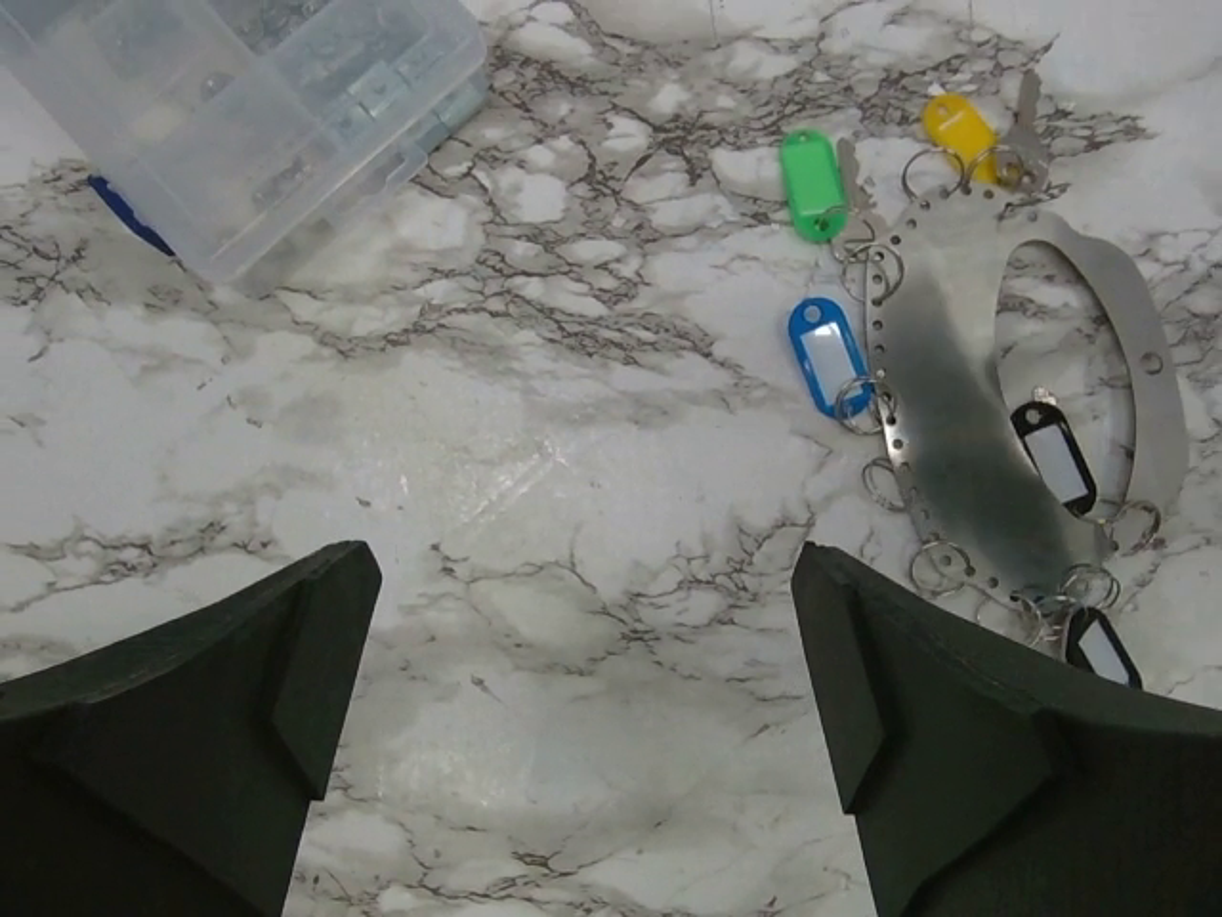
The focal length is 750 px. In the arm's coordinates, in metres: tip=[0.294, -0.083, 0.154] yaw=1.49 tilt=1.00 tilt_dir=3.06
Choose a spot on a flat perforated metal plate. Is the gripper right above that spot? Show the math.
Flat perforated metal plate: at (949, 432)
Where the gripper would land: (595, 563)
Error right in the image: about 0.140 m
Error up in the image: about 0.051 m
Image right, in the arm's axes = (cos(yaw), sin(yaw)) = (cos(1.49), sin(1.49)) = (0.081, 0.997)
Image up, in the arm's axes = (-sin(yaw), cos(yaw)) = (-0.997, 0.081)
Move = error right * image right + error up * image up = 0.140 * (0.081, 0.997) + 0.051 * (-0.997, 0.081) = (-0.040, 0.144) m
Goal = tip + move = (0.294, -0.083) + (-0.040, 0.144) = (0.254, 0.061) m
Length of the move = sqrt((-0.040)^2 + 0.144^2) = 0.149 m
Lined up (within 0.02 m)? 0.149 >= 0.02, so no
